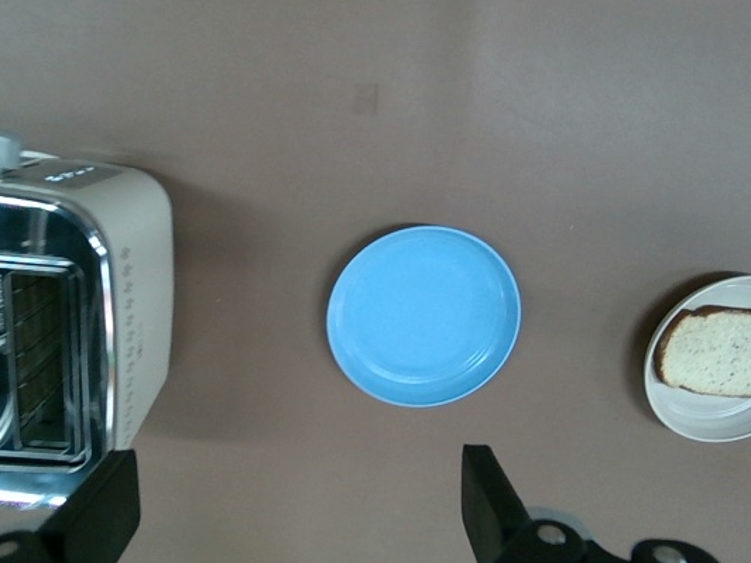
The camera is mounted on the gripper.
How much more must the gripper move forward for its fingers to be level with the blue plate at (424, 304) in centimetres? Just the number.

40.7

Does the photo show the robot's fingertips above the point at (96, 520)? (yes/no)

Yes.

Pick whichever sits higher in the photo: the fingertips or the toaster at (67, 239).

The toaster at (67, 239).

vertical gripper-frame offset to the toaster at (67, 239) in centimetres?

up 5.4

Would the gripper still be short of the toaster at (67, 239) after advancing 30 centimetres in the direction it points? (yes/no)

No.

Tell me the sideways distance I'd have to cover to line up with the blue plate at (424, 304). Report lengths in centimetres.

right 9.8

